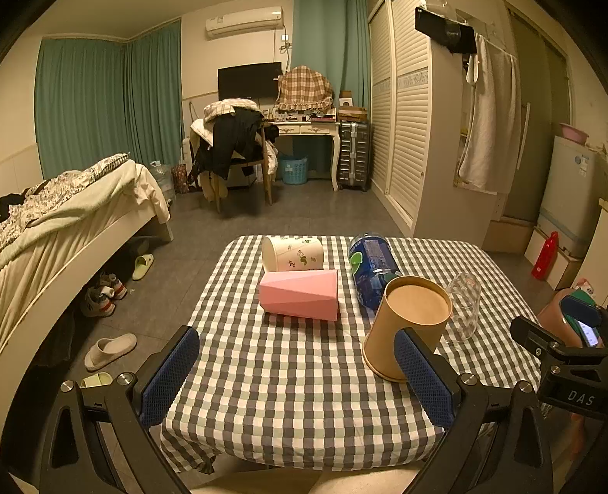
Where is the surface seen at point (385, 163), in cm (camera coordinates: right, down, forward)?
(73.8, -76.3, 198.0)

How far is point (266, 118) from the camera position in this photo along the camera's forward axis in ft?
5.572

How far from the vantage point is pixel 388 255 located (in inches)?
12.34

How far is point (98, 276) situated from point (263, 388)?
130.1 cm

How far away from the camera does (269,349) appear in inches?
9.98

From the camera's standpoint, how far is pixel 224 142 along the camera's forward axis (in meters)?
1.403

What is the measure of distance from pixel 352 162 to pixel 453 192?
1.214 m

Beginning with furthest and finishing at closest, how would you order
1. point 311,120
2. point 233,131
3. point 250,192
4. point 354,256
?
point 250,192 → point 311,120 → point 233,131 → point 354,256

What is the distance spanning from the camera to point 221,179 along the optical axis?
1856mm

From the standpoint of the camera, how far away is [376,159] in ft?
7.332

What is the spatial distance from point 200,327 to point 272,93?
267.4 centimetres

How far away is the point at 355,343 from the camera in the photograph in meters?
0.262

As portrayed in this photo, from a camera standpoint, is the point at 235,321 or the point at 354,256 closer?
the point at 235,321

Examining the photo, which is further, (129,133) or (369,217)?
(129,133)

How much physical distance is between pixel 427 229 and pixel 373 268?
124.8 centimetres

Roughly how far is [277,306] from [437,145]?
1.257 metres

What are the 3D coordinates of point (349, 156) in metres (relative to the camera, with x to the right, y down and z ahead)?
(0.448, -0.890, 2.192)

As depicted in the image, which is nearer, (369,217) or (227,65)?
(369,217)

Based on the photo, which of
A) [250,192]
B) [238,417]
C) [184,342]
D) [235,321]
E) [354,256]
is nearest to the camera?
[184,342]

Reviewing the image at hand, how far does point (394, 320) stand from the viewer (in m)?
0.194

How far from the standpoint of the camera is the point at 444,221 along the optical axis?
4.217 feet

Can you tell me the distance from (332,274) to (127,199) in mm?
1268

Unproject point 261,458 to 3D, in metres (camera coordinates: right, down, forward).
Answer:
(-0.038, 0.196, 0.152)
